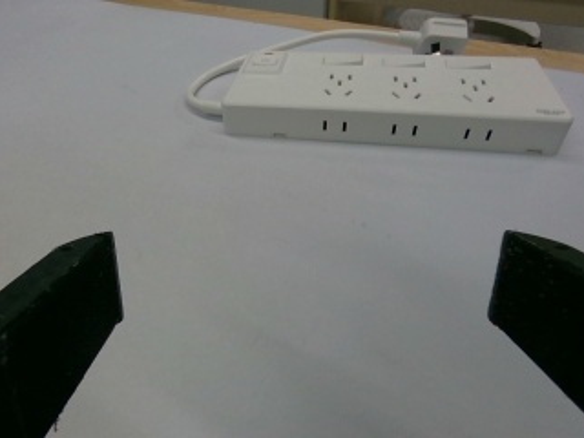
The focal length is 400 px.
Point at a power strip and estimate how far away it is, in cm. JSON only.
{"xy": [457, 103], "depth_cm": 24.5}
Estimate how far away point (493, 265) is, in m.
0.187
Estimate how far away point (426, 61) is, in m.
0.289
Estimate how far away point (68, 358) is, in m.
0.073
